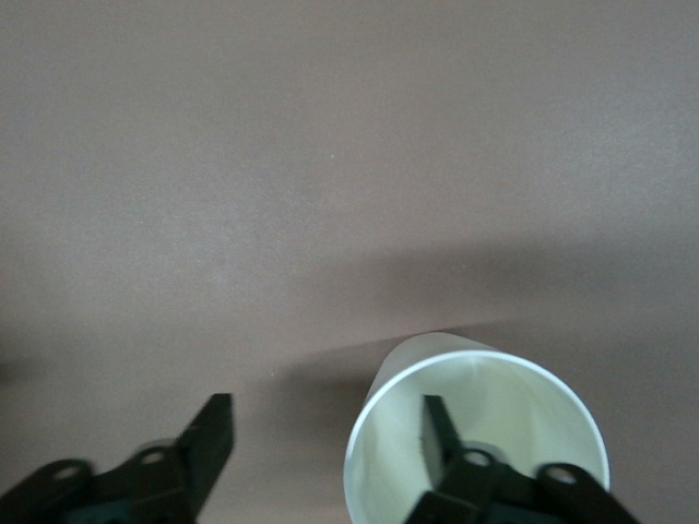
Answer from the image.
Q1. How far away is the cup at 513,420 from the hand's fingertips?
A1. Approximately 3.4 inches

